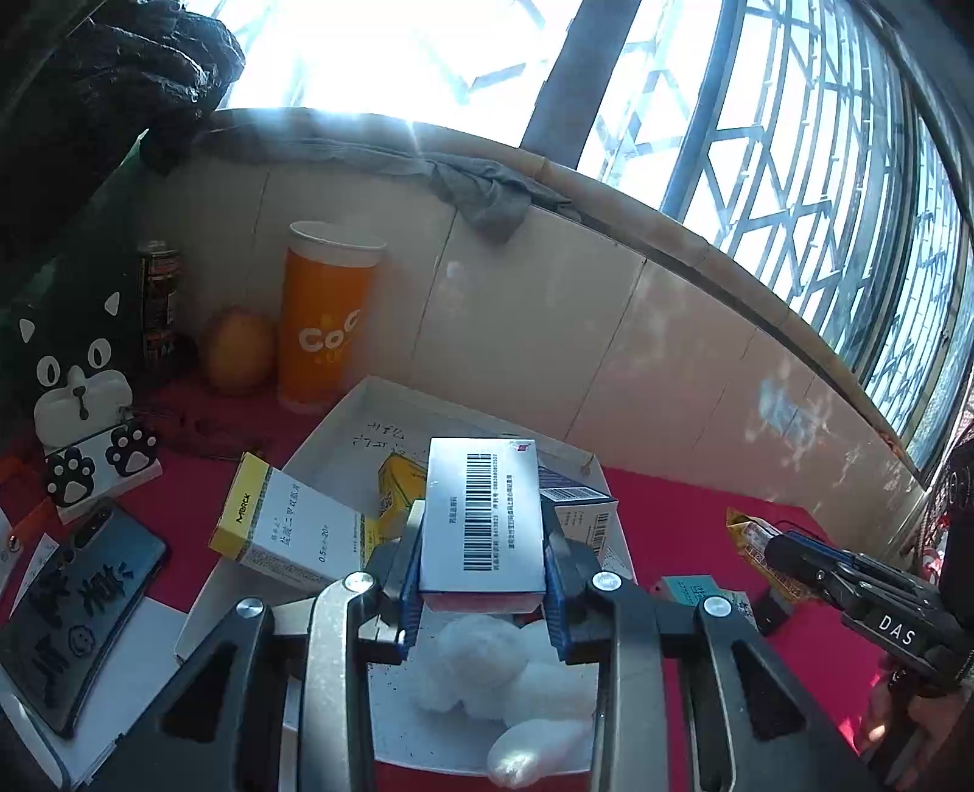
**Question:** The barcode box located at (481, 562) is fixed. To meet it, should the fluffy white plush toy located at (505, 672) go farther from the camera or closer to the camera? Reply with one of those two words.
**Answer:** closer

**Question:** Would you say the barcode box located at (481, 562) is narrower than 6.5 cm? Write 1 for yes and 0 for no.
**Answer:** 1

